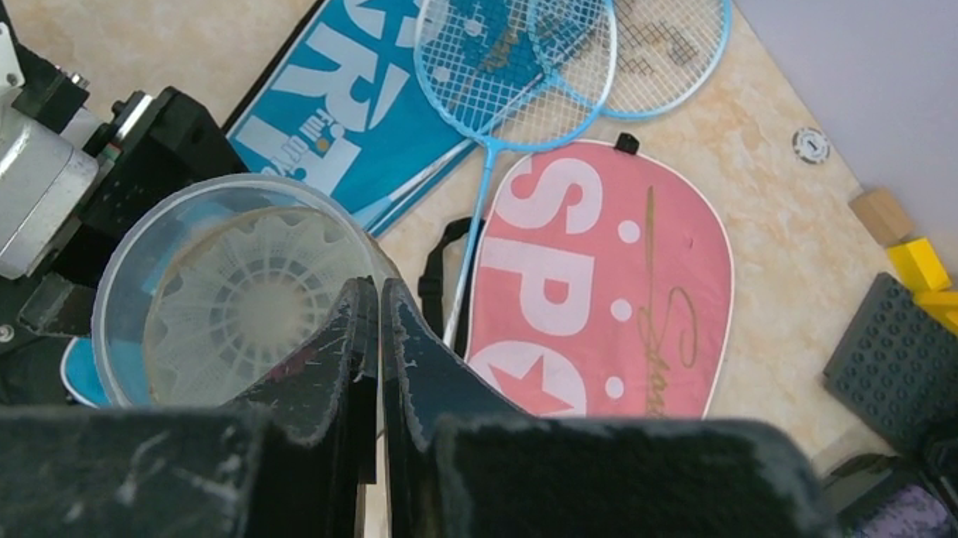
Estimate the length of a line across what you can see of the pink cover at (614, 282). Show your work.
Real size ~ 23.4 cm
Endpoints: (476, 270), (731, 293)
Apparent size = sqrt((731 - 476)**2 + (293 - 270)**2) = 256 px
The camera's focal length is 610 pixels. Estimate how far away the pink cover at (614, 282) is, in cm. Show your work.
Depth = focal length * real size / apparent size = 610 * 23.4 / 256 = 55.8 cm
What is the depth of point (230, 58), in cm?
58.3
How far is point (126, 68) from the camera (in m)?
0.566
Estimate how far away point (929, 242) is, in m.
0.594
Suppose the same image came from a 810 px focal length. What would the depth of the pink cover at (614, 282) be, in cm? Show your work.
Depth = focal length * real size / apparent size = 810 * 23.4 / 256 = 74.0 cm
